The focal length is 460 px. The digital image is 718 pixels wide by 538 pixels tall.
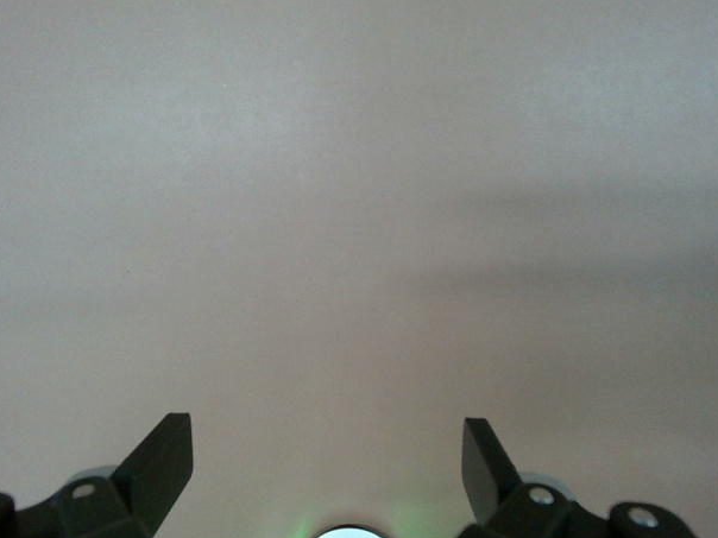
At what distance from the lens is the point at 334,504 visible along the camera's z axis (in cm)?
68.1

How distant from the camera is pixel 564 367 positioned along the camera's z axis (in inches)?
24.18

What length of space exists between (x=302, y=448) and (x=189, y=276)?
29.1 cm

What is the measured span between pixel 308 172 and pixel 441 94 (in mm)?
182

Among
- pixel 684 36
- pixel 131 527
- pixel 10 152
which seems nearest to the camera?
pixel 131 527

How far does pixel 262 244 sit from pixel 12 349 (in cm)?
39.1

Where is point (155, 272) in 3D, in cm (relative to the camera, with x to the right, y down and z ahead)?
(-26.7, 0.5, 60.0)

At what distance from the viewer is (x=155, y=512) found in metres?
0.125

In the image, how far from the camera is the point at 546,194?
55.9 cm

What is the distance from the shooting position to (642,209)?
1.837 feet

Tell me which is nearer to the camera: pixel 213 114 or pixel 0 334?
pixel 213 114

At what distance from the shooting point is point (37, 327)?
0.625m

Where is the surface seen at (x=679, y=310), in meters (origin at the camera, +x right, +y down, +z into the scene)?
(0.412, 0.053, 0.589)

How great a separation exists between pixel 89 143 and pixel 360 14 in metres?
0.362

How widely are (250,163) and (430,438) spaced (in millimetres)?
445

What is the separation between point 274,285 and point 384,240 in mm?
155

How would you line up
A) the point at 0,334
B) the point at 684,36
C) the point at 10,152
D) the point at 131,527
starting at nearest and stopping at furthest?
the point at 131,527
the point at 684,36
the point at 10,152
the point at 0,334

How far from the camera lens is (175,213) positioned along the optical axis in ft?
1.902

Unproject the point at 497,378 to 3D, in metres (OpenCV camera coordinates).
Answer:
(0.187, 0.148, 0.621)

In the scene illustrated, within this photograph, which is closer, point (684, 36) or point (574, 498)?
point (684, 36)

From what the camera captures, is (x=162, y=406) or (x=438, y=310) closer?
(x=438, y=310)

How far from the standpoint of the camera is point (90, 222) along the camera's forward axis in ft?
1.924

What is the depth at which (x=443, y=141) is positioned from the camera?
0.549 meters
